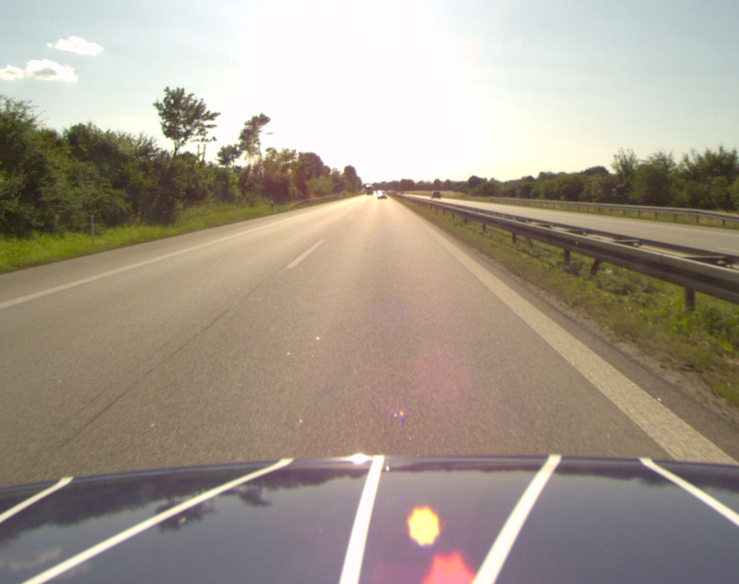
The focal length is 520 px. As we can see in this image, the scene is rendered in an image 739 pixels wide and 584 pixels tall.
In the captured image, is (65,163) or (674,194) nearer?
(65,163)

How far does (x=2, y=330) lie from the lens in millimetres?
6999

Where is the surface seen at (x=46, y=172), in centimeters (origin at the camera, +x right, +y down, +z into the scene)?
(-1245, -465, 1974)

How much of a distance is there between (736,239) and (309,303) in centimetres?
1728

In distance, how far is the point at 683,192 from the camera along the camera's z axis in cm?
4218

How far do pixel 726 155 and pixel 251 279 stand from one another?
45.6m

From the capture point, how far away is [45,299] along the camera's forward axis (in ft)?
29.4

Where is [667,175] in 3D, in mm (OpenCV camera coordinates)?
(27570, -10799, 46475)

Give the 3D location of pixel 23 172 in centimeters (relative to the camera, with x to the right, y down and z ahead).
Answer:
(-1320, -460, 1957)

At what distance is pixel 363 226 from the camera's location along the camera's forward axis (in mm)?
23595

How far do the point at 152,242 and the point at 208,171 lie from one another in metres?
22.0

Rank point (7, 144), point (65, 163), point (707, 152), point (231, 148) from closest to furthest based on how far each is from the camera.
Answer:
point (7, 144), point (65, 163), point (707, 152), point (231, 148)

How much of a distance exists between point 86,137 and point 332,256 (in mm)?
23272

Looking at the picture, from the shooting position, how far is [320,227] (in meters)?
23.8

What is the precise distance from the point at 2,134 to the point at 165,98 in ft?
54.3

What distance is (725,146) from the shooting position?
4122 cm

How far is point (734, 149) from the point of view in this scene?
40.9 metres

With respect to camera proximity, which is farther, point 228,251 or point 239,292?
point 228,251

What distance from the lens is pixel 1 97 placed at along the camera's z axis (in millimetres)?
17964

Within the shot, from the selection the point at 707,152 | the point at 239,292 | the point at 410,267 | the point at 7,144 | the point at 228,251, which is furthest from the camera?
the point at 707,152

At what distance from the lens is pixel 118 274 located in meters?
11.6

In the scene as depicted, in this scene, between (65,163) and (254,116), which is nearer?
(65,163)

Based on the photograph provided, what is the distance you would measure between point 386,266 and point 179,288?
167 inches
